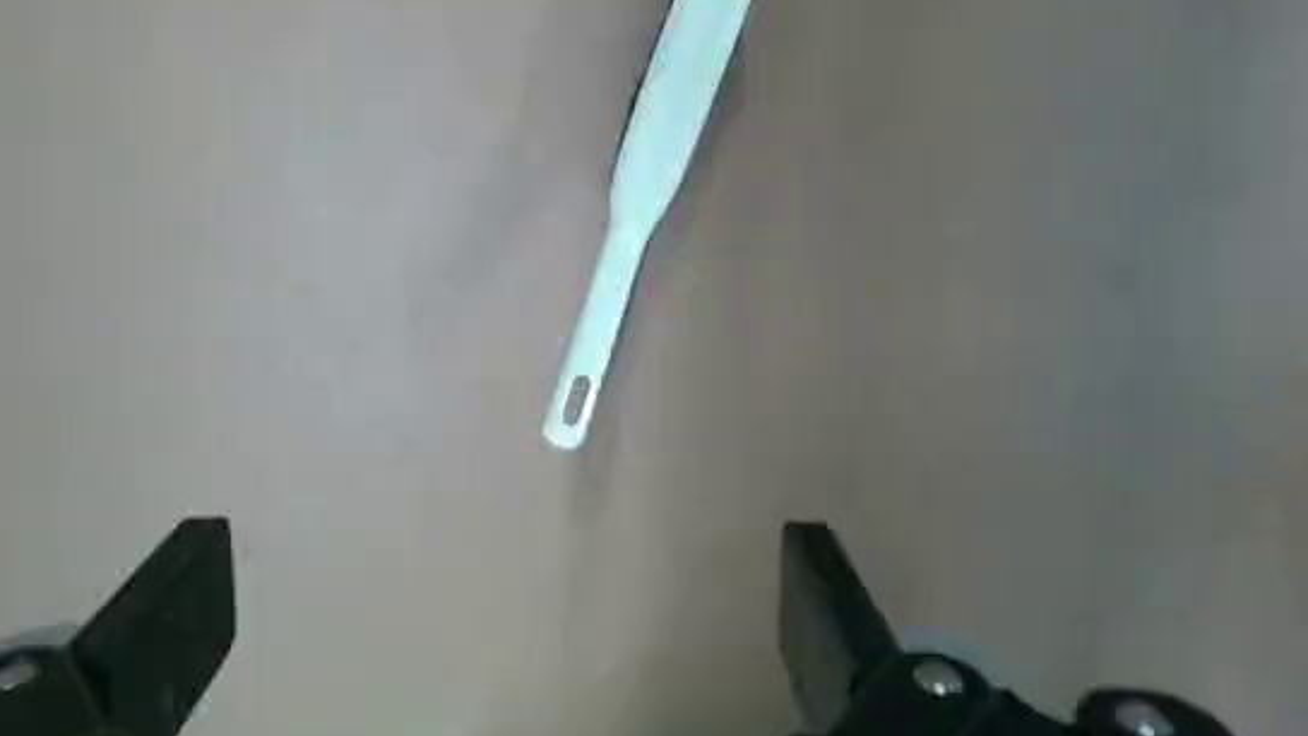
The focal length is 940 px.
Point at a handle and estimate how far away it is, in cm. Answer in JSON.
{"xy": [571, 412], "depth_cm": 51.4}
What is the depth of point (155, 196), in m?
0.570
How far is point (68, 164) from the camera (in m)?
0.566
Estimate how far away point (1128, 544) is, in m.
0.620
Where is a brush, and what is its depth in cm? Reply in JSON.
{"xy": [710, 3], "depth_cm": 49.5}
